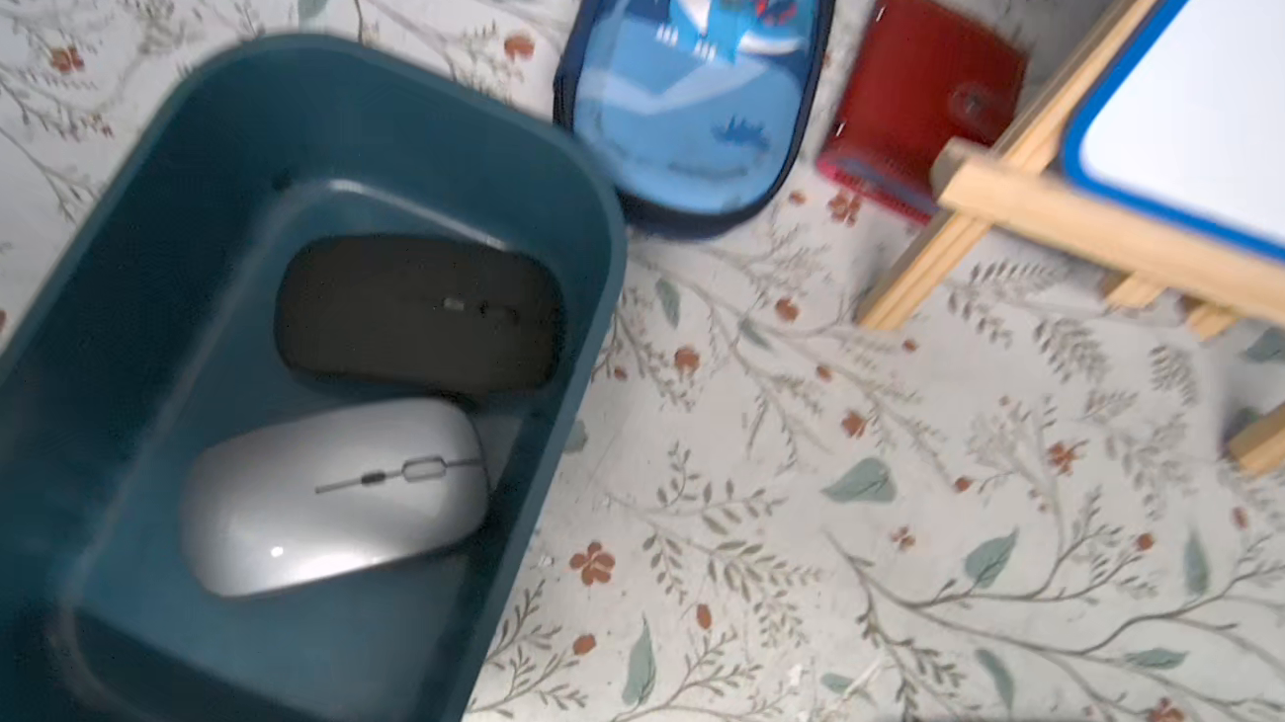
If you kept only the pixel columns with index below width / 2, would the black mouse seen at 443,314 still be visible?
yes
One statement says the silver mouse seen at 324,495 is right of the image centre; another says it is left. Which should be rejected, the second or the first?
the first
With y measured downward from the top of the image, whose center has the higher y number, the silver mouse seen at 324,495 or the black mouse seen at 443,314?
the silver mouse
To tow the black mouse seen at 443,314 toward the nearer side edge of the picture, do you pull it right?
no
